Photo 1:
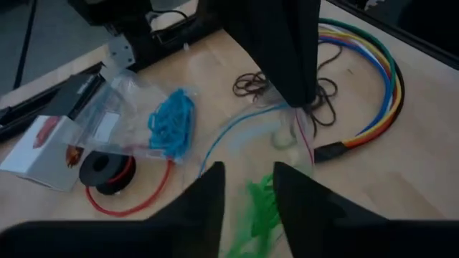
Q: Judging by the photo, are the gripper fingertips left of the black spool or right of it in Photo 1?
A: right
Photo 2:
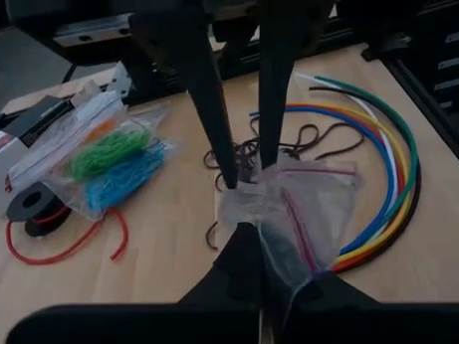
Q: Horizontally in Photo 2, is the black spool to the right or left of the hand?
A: left
